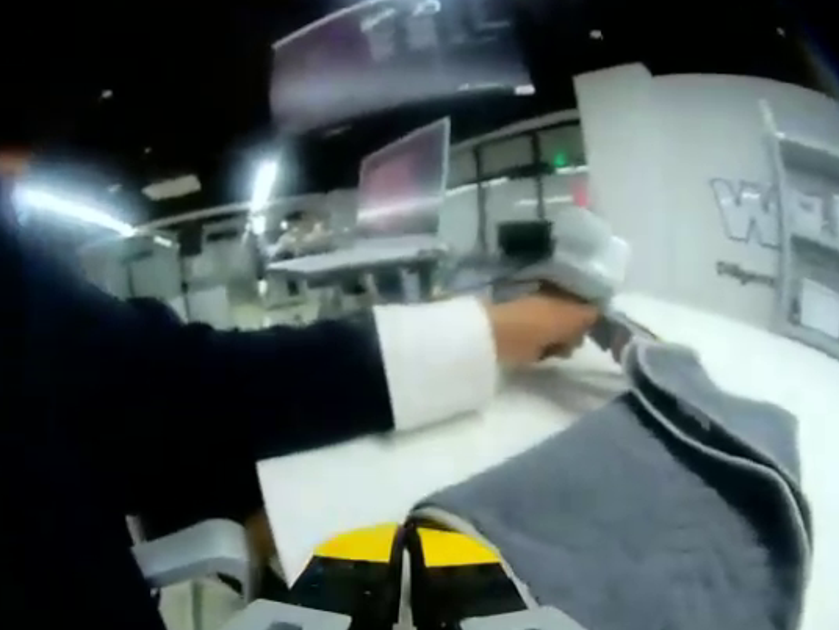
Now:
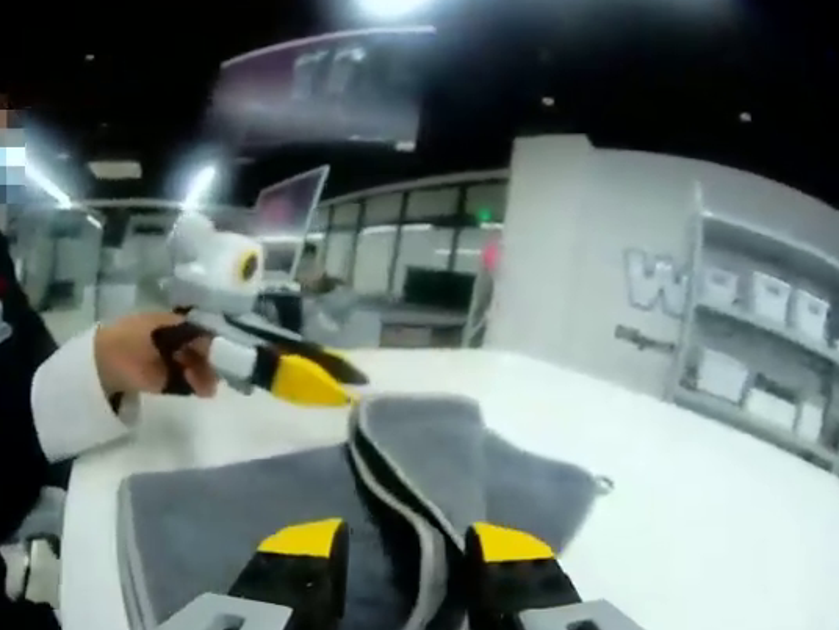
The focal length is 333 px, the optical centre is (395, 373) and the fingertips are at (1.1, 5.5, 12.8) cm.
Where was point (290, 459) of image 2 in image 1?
[597, 427]
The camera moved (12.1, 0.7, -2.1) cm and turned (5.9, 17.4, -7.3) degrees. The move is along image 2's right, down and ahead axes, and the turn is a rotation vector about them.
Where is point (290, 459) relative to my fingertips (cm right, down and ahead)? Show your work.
Match in image 1: (597, 427)
Lens distortion: too large to triangulate
Depth by eye ≈ 22.4 cm
Right of the camera ≈ -7.5 cm
Down from the camera ≈ 6.2 cm
From the fingertips = (right, down, depth) − fingertips = (-7.5, 6.2, 22.4) − (1.1, 5.5, 12.8) = (-8.6, 0.7, 9.6) cm
Would closing now pinch that exact spot? no
